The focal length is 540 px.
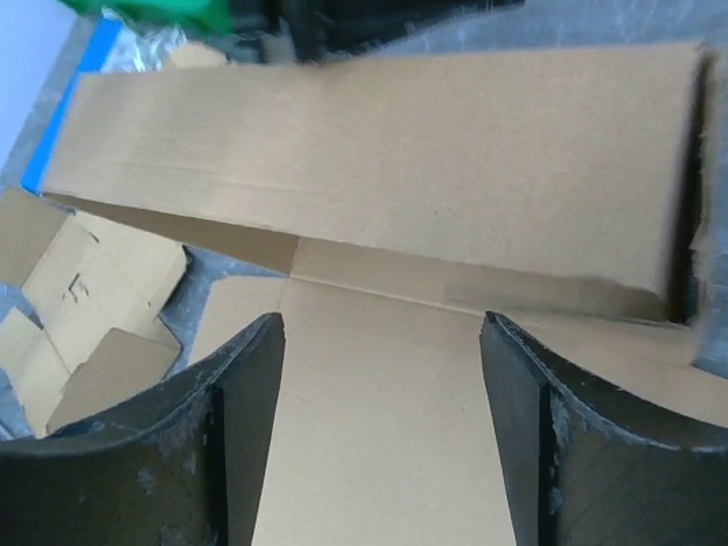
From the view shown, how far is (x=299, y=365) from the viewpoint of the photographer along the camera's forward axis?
37.2cm

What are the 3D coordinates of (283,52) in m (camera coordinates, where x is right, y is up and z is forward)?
(-0.024, 0.066, 0.159)

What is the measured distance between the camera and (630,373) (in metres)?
0.268

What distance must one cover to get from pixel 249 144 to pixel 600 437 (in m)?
0.148

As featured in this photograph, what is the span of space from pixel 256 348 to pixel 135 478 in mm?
57

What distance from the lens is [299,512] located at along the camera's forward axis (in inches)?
13.53

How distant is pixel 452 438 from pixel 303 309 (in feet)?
0.457

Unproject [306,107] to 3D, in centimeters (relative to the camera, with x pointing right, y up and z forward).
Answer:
(-1.8, 5.4, 17.2)

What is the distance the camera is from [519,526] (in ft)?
0.360

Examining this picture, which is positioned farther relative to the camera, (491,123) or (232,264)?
(232,264)

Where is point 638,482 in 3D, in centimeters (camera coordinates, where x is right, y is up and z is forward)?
(3.0, -2.3, 5.7)

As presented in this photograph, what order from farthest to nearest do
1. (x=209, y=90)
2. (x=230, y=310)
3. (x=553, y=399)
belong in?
(x=230, y=310) → (x=209, y=90) → (x=553, y=399)

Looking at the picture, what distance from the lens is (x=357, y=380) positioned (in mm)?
347

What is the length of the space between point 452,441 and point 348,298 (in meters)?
0.117

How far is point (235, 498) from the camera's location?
104mm

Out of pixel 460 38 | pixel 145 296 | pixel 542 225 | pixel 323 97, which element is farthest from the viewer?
pixel 145 296

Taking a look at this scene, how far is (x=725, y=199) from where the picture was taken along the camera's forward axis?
0.265 m

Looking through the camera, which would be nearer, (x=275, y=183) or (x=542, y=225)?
(x=542, y=225)

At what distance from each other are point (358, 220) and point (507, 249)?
0.141 ft

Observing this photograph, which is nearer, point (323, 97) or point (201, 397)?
point (201, 397)

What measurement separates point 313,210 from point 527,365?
0.267 feet

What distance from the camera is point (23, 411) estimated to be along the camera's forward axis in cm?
51.1

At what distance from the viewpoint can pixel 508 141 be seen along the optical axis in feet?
0.438
